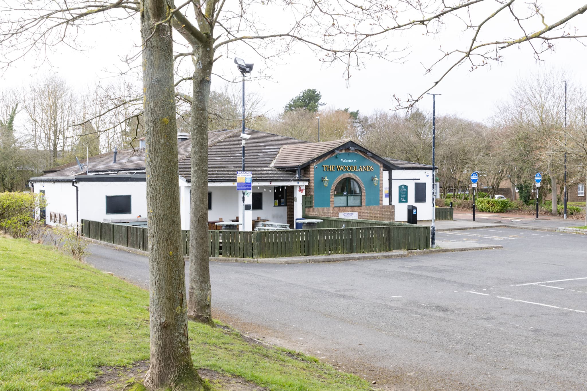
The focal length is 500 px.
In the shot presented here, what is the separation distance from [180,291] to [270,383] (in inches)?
53.5

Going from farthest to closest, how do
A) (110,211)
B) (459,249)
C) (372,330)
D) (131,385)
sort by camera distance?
(110,211) → (459,249) → (372,330) → (131,385)

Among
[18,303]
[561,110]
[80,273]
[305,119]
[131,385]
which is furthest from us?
[305,119]

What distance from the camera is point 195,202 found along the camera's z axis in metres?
8.16

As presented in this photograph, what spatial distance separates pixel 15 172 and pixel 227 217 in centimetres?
2788

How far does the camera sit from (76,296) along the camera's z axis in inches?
321

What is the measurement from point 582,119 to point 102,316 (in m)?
36.9

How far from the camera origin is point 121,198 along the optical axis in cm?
2631

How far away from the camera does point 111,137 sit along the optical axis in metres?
10.3

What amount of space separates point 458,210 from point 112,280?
39.5 meters

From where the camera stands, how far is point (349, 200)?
1092 inches

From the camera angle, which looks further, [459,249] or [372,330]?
[459,249]

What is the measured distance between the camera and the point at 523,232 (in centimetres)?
2931

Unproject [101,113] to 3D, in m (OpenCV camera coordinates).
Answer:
(-3.70, -1.58, 9.62)

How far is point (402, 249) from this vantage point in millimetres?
19609

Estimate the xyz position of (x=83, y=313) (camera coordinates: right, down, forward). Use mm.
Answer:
(-2964, 1674, 7070)

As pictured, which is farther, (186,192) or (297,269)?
(186,192)

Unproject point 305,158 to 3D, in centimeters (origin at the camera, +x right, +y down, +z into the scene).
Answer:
(66, -200, 2689)

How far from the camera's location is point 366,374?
661 cm

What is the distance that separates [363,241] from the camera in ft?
61.5

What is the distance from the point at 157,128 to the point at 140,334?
2997 millimetres

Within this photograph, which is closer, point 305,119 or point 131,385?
point 131,385

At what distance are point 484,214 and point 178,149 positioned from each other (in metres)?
26.3
